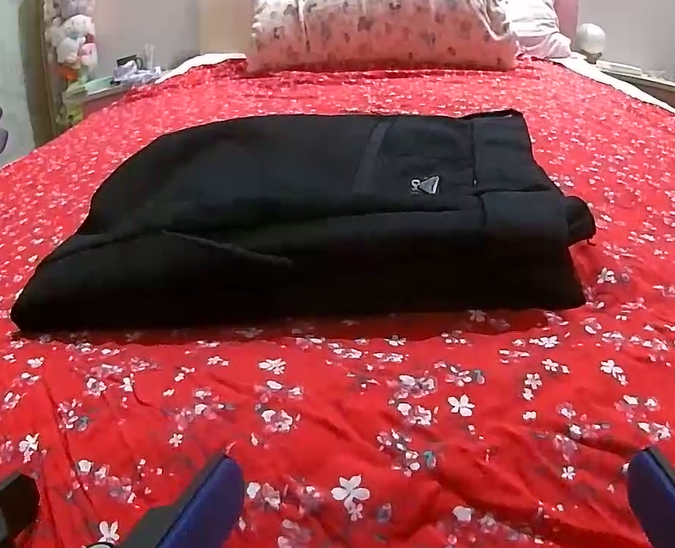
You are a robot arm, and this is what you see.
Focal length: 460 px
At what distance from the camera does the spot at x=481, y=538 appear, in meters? about 0.114 metres
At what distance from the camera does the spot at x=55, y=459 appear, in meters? about 0.138 metres
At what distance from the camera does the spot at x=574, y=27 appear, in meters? about 1.467 metres
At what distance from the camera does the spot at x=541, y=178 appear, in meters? about 0.265 metres
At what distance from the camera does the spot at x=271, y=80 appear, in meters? about 1.026 metres
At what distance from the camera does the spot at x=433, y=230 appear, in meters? about 0.205 metres
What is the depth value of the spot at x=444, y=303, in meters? about 0.218 metres
